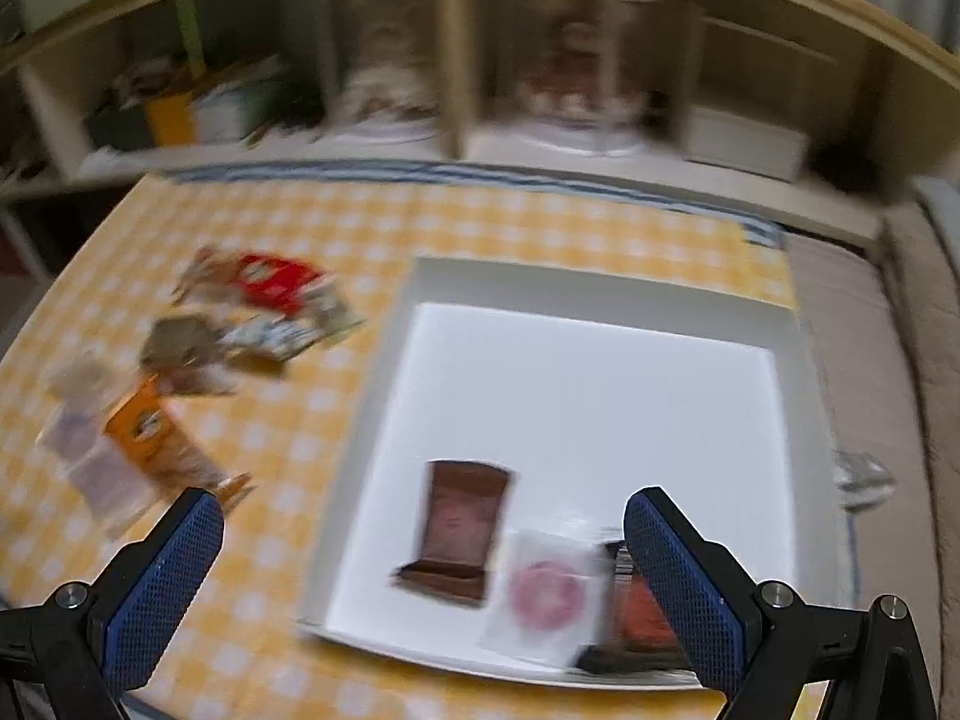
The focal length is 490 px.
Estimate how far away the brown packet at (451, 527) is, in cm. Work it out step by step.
True span: about 4.4 cm
Edges: (424, 520), (495, 539)
Span in the image = sqrt((495 - 424)^2 + (539 - 520)^2) = 73 px
Distance = focal length * true span / span in the image = 490 * 4.4 / 73 = 29.5 cm
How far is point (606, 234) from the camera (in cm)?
42.0
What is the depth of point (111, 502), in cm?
29.7
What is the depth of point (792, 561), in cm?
23.5
